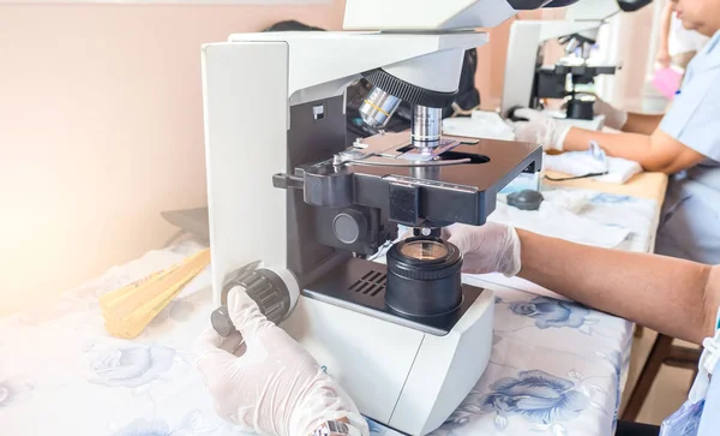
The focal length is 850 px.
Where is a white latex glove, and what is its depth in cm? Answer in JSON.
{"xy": [486, 248], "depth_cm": 72.6}
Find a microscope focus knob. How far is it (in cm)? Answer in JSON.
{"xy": [259, 293], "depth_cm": 61.0}
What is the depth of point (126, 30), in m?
0.825
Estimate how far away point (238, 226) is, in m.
0.622
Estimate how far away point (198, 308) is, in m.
0.742
